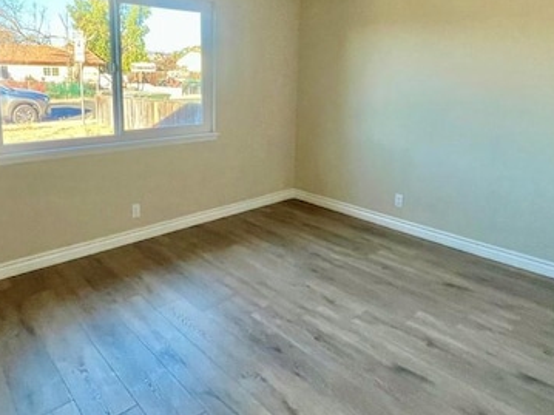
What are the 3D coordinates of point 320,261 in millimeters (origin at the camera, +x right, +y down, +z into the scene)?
(299, 382, 3187)

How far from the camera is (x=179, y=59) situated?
10.7 feet

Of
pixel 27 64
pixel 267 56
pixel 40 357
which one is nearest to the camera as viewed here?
pixel 40 357

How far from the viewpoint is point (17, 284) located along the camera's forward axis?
2555mm

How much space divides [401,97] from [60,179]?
297 centimetres

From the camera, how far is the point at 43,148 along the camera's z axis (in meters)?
2.61

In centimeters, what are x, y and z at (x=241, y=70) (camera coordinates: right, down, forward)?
(-37, -138, 374)

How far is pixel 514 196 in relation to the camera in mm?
3216

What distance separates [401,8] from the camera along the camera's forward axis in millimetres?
3392

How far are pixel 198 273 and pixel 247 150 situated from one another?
5.37 feet

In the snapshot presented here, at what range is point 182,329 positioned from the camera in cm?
228

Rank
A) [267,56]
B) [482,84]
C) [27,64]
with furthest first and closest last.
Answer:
[267,56] > [482,84] > [27,64]

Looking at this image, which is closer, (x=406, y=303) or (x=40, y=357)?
(x=40, y=357)

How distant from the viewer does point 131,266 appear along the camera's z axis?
9.55 ft

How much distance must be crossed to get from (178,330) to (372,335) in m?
1.06

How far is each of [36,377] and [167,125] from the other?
2.14 m

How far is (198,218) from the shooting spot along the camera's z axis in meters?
3.79

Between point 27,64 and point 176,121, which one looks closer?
point 27,64

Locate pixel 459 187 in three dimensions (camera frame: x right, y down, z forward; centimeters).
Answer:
(146, -20, 347)

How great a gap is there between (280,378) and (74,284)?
1525mm

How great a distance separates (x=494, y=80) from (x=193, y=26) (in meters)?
2.47

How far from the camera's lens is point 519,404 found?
6.55 ft

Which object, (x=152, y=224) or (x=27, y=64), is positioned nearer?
(x=27, y=64)
